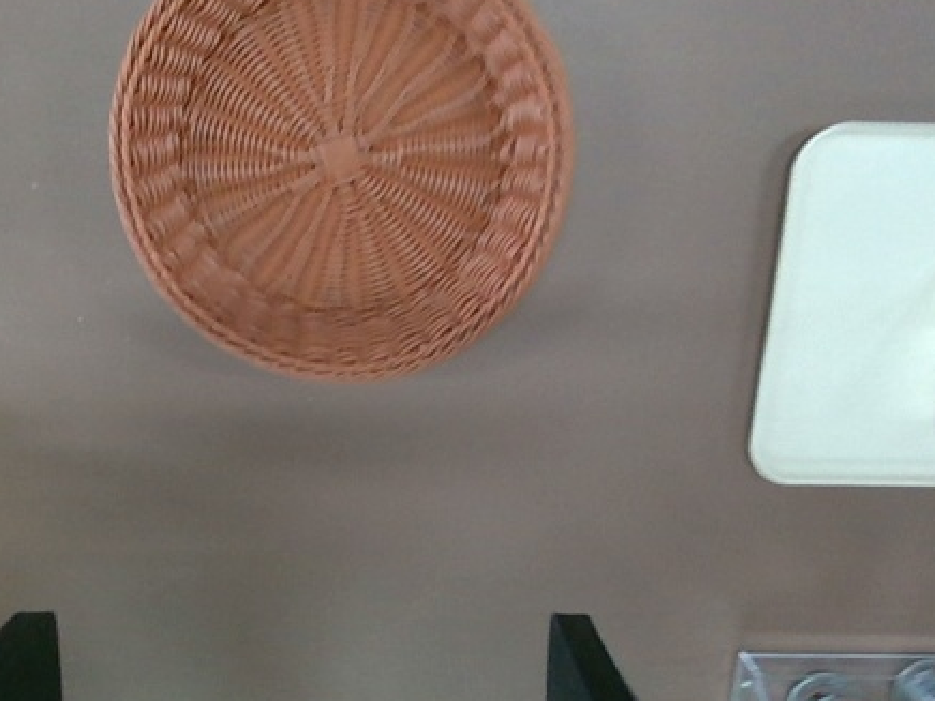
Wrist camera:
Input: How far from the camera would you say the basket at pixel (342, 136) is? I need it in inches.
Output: That's 22.2 in.
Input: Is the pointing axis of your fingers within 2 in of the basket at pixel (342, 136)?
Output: no
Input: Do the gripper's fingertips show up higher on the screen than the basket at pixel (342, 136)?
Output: No.
